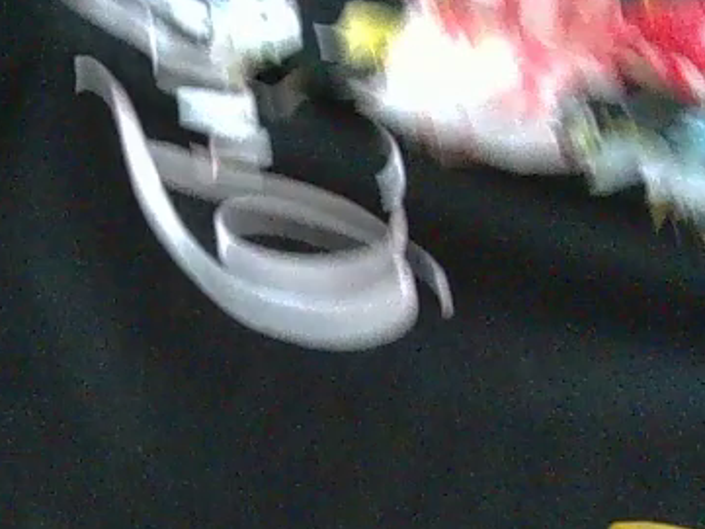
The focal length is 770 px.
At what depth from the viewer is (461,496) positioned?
0.601 ft

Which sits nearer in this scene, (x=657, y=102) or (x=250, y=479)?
(x=250, y=479)

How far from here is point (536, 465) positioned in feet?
0.63

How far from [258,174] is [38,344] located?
0.06 meters

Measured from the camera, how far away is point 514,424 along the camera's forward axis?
192mm

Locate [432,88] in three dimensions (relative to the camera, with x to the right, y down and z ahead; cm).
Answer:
(1.9, -4.3, 19.4)

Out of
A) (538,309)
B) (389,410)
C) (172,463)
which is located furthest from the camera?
(538,309)

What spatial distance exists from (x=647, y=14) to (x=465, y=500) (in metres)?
0.14

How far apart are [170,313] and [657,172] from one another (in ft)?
0.46

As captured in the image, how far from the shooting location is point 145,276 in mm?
159

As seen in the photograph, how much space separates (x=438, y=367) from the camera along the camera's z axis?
0.18 metres

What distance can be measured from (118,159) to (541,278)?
108 millimetres

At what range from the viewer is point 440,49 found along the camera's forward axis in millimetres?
195

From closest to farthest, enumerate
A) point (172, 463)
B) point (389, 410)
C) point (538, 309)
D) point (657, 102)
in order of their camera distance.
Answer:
point (172, 463)
point (389, 410)
point (538, 309)
point (657, 102)

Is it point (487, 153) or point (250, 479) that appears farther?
point (487, 153)

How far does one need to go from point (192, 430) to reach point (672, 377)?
129mm

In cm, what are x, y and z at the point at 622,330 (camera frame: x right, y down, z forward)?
(6.9, 1.7, 20.9)

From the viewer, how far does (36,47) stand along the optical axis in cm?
15.4

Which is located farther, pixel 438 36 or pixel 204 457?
pixel 438 36

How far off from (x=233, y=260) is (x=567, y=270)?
0.09 m

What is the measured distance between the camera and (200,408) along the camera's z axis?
6.30 inches

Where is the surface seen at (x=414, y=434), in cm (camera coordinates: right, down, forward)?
(1.4, 3.9, 18.0)

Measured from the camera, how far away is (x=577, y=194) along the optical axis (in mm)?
208
